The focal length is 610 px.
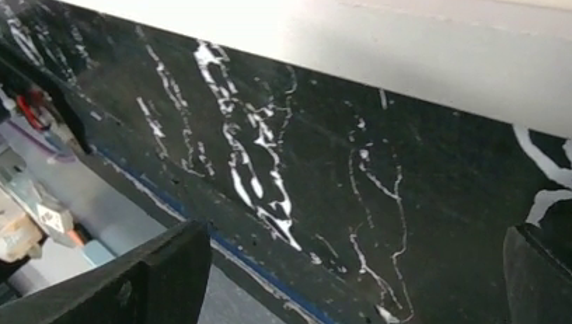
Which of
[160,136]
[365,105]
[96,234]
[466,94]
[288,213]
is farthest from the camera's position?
[96,234]

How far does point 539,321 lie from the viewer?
0.364 feet

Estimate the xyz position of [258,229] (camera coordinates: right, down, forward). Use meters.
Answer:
(-0.013, 0.034, 0.318)

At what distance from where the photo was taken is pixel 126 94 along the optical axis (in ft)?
1.059

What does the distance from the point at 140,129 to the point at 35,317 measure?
0.264 meters

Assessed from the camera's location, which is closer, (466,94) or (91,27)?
(466,94)

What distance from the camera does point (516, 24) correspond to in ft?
0.339

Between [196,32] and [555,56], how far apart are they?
116 millimetres

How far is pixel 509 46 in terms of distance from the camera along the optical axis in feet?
0.348

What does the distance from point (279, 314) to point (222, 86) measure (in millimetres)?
221

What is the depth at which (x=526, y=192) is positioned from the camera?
0.140 m

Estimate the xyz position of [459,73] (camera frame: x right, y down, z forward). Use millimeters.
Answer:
(35, -18, 119)

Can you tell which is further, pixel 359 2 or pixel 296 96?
pixel 296 96

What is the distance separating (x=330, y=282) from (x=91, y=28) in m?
0.161

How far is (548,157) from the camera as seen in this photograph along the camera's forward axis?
0.416 ft

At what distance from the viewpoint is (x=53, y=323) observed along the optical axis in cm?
8.8

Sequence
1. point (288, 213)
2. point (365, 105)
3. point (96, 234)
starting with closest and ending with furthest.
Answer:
point (365, 105)
point (288, 213)
point (96, 234)

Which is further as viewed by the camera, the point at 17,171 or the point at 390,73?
the point at 17,171

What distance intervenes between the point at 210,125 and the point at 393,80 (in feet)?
0.459

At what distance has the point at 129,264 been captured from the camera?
116 millimetres

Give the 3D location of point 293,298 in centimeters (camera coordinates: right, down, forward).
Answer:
(0.5, 7.8, 35.5)

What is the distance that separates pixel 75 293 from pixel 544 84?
87 mm

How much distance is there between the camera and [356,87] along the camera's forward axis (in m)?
0.165
